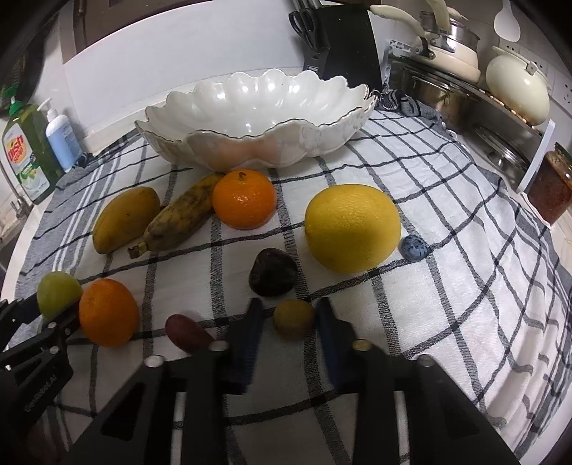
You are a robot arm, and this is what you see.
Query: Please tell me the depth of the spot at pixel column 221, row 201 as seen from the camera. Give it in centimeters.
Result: 14.8 cm
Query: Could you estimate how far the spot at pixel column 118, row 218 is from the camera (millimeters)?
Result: 138 mm
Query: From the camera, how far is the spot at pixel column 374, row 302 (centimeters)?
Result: 13.0 cm
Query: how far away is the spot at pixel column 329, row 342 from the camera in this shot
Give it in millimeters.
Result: 84 mm
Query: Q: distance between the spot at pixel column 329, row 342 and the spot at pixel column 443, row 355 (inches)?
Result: 3.6 in
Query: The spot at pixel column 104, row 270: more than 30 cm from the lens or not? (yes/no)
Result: no
